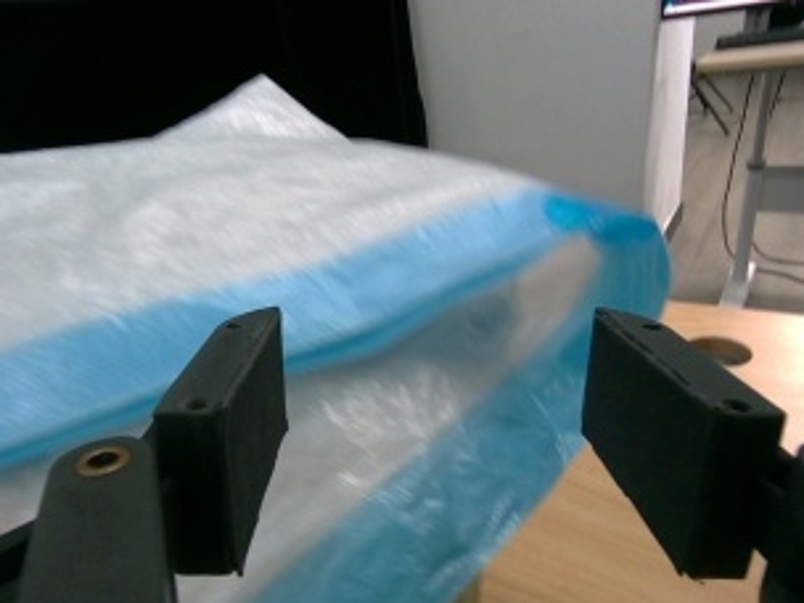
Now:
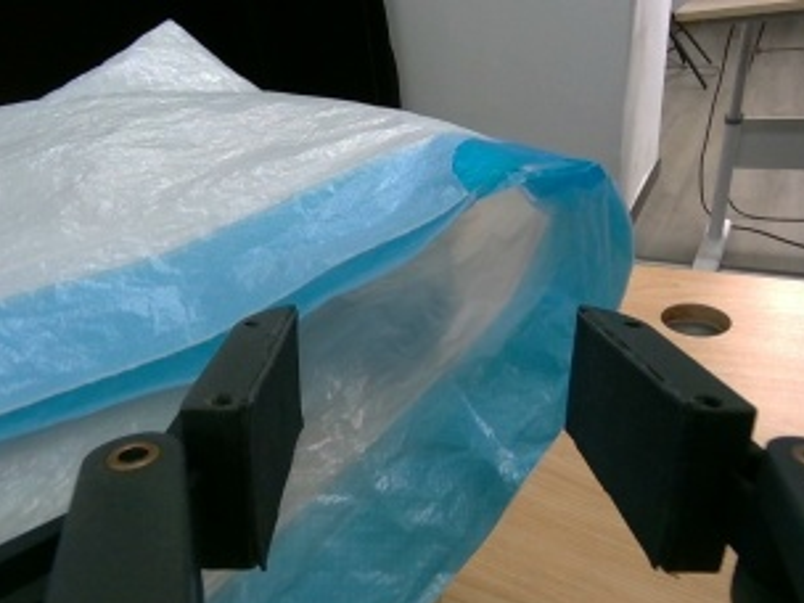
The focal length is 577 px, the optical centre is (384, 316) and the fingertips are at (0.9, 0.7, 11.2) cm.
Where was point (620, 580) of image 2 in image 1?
[648, 585]
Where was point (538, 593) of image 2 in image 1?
[571, 595]
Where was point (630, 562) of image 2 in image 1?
[658, 568]
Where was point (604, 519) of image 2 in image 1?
[632, 530]
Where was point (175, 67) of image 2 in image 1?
[273, 115]
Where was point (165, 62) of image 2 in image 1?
[264, 110]
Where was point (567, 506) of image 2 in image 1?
[596, 518]
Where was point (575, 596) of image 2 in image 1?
[606, 598]
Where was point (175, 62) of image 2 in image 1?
[273, 111]
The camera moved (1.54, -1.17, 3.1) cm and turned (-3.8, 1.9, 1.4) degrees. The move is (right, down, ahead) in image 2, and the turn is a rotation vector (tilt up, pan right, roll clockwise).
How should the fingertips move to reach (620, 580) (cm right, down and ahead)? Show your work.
Same point in image 1: (648, 585)
Lens distortion: small
Without the rotation = (648, 585) rotated by (3.8, -1.9, -1.4) degrees = (624, 530)
Parallax in y = 530 − 580 = -50 px
Pixels from centre = 530 − 316 = 214 px
Depth = (focal length × move down − pixels from centre × move ahead) ÷ parallax = (577 × (-1.17) − 214 × 3.1) ÷ (-50) = (-675.09 − 663.4) ÷ (-50) = -1338.49 ÷ (-50) = 26.8 cm
Right of the camera = (x − centre x) × depth ÷ focal length = (620 − 384) × 26.8 ÷ 577 = 11.0 cm
Down from the camera = (y − centre y) × depth ÷ focal length = (580 − 316) × 26.8 ÷ 577 = 12.3 cm
From the fingertips = (right, down, depth) − fingertips = (11.0, 12.3, 26.8) − (0.9, 0.7, 11.2) = (10.1, 11.6, 15.6) cm
Between the fingers? no
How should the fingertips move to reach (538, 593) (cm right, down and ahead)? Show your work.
Same point in image 1: (571, 595)
Lens distortion: small
Without the rotation = (571, 595) rotated by (3.8, -1.9, -1.4) degrees = (551, 542)
Parallax in y = 542 − 593 = -51 px
Pixels from centre = 542 − 316 = 226 px
Depth = (focal length × move down − pixels from centre × move ahead) ÷ parallax = (577 × (-1.17) − 226 × 3.1) ÷ (-51) = (-675.09 − 700.6) ÷ (-51) = -1375.69 ÷ (-51) = 27.0 cm
Right of the camera = (x − centre x) × depth ÷ focal length = (538 − 384) × 27.0 ÷ 577 = 7.2 cm
Down from the camera = (y − centre y) × depth ÷ focal length = (593 − 316) × 27.0 ÷ 577 = 13.0 cm
From the fingertips = (right, down, depth) − fingertips = (7.2, 13.0, 27.0) − (0.9, 0.7, 11.2) = (6.3, 12.3, 15.8) cm
Between the fingers? no
